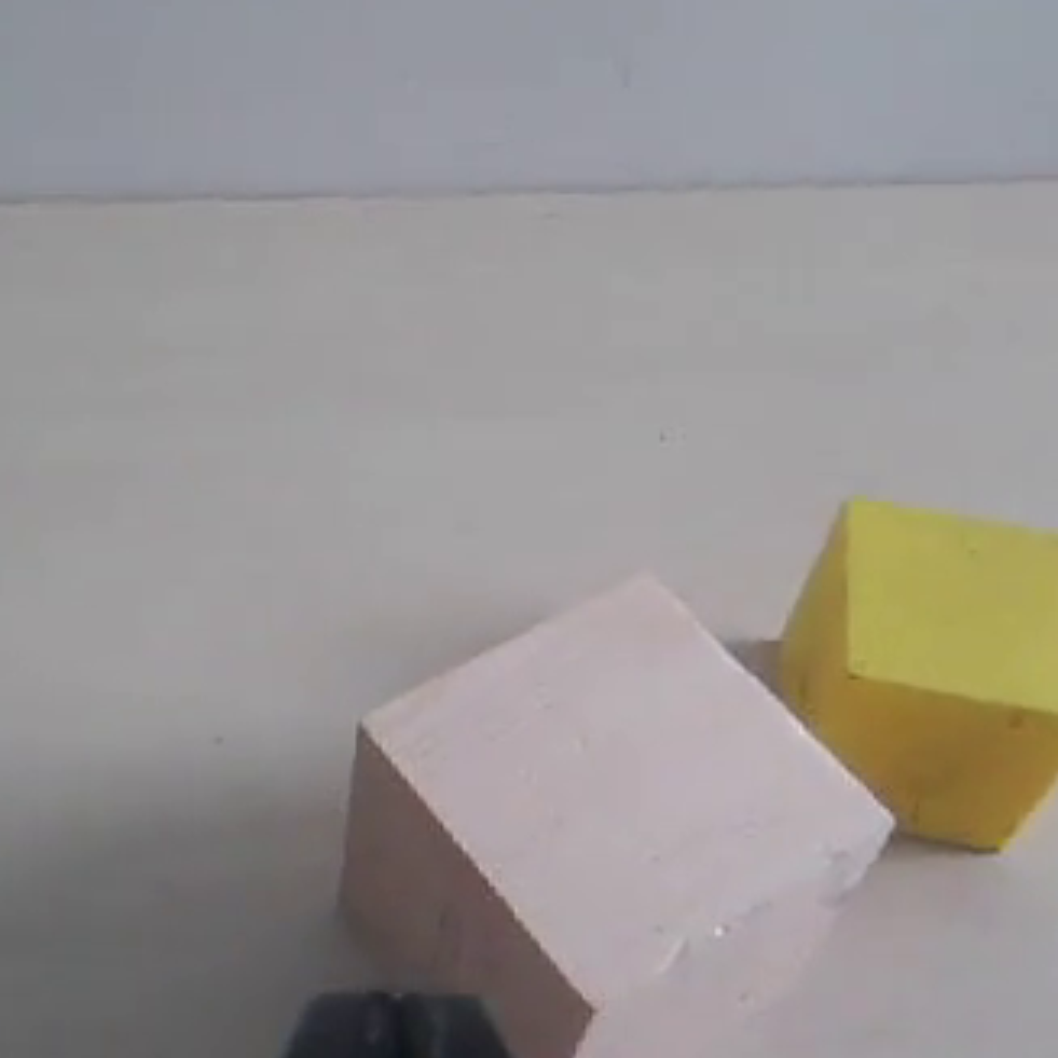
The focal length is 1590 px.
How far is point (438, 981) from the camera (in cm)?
35.6
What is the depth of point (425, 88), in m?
0.538
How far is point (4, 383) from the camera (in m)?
0.490
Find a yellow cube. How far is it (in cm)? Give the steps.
Pixel: (943, 664)
Opposite edges: (911, 836), (970, 518)
Apparent span = sqrt((970 - 911)**2 + (836 - 518)**2) = 323 px
Actual span ~ 8.3 cm
Depth = focal length * actual span / apparent span = 1590 * 8.3 / 323 = 40.9 cm
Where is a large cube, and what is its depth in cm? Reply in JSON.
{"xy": [613, 833], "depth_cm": 31.9}
